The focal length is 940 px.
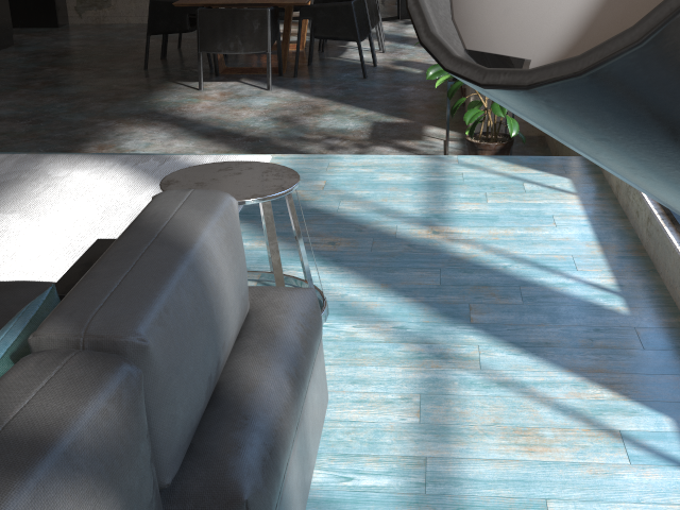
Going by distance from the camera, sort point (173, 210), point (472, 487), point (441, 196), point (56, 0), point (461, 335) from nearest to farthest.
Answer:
point (173, 210), point (472, 487), point (461, 335), point (441, 196), point (56, 0)

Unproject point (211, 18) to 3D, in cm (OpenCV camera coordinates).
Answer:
(-120, -220, 890)

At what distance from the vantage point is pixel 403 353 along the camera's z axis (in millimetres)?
2926

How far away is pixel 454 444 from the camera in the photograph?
2.44m

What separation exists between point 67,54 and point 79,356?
1038cm

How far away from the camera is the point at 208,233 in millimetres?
2011

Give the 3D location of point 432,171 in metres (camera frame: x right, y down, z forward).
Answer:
(0.47, -0.42, 4.77)

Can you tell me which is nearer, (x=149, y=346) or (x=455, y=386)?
(x=149, y=346)

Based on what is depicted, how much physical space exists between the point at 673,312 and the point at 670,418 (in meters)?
0.71

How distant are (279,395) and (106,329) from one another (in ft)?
1.78

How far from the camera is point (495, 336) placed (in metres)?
3.02

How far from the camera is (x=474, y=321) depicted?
3.13 metres

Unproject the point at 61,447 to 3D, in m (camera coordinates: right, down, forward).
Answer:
(-0.37, 0.26, 1.24)

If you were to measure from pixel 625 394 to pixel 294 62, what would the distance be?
8216 millimetres

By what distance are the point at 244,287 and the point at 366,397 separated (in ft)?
2.19

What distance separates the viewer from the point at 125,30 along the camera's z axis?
12933 millimetres

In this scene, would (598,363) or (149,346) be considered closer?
(149,346)

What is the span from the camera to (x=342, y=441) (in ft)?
8.08

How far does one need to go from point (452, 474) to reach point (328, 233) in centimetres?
179

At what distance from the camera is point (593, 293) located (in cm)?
332

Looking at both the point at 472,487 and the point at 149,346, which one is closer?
the point at 149,346

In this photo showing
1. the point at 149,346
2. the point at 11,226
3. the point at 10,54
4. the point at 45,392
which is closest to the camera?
the point at 45,392

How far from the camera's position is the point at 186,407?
1.68 metres
